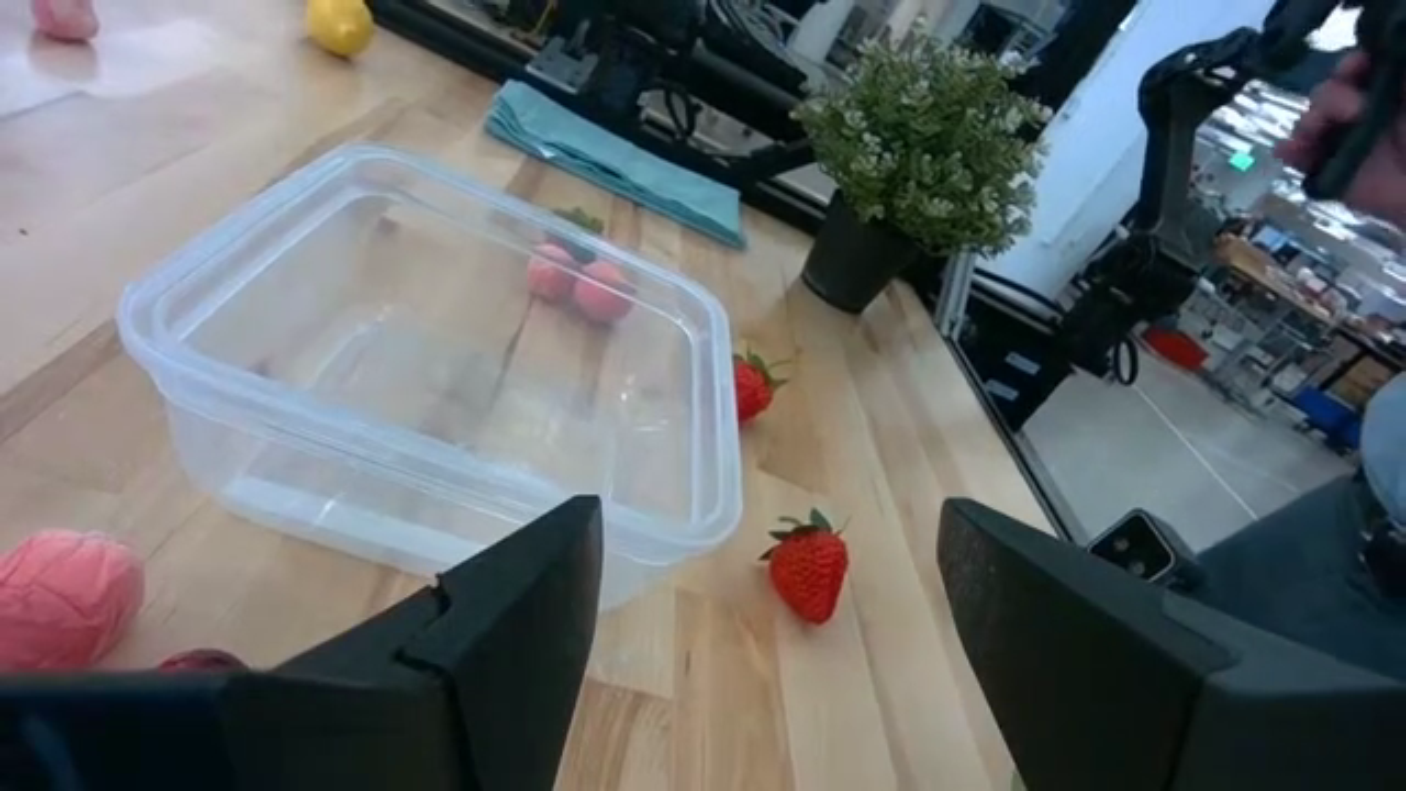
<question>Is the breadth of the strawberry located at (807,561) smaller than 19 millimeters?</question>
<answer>No.</answer>
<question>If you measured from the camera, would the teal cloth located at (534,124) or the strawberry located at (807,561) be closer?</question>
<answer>strawberry</answer>
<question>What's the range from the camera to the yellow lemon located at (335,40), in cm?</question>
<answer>51</answer>
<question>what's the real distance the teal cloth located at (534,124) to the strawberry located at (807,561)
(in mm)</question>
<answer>440</answer>
